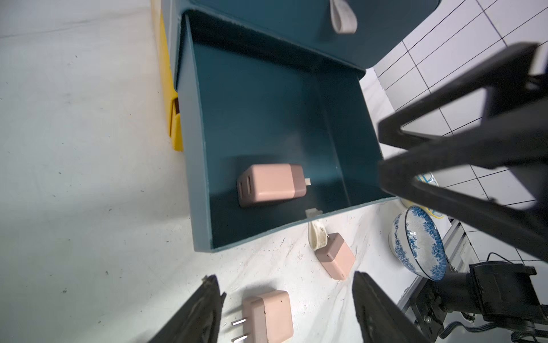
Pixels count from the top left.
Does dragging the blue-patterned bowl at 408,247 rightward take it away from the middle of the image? yes
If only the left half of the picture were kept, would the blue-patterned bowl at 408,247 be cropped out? yes
